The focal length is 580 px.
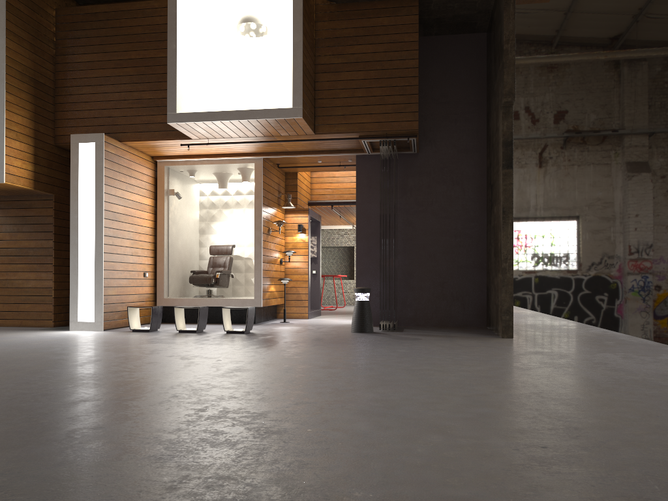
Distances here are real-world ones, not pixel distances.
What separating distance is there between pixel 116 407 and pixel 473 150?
8057mm

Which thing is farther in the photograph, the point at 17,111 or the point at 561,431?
the point at 17,111

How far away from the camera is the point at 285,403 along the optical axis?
11.9 ft

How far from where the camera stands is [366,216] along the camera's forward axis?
10252 millimetres

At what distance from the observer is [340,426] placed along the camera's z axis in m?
3.03

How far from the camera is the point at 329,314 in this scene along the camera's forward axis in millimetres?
13771

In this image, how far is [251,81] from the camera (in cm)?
996

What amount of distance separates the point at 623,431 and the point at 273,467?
5.99 feet

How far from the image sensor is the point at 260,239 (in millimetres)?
10400

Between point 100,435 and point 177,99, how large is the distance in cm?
658

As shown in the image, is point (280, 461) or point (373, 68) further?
point (373, 68)

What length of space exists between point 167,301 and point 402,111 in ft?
17.8

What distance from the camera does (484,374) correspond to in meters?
4.77

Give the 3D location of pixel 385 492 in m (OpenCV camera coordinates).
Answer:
(0.19, 0.77, 2.08)

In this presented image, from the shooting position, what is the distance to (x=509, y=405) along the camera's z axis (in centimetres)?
357

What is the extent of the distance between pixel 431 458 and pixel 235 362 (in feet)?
10.8

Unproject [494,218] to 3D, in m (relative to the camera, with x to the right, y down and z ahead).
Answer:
(2.44, -0.92, 8.77)

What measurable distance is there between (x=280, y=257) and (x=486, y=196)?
424 centimetres

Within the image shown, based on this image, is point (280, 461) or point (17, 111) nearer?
point (280, 461)

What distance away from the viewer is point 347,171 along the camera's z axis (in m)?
13.3

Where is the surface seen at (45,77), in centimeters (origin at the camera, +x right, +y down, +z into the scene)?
(-471, -329, 943)

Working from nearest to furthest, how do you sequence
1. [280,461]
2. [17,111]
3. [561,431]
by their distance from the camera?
[280,461], [561,431], [17,111]

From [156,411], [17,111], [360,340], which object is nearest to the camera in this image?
[156,411]
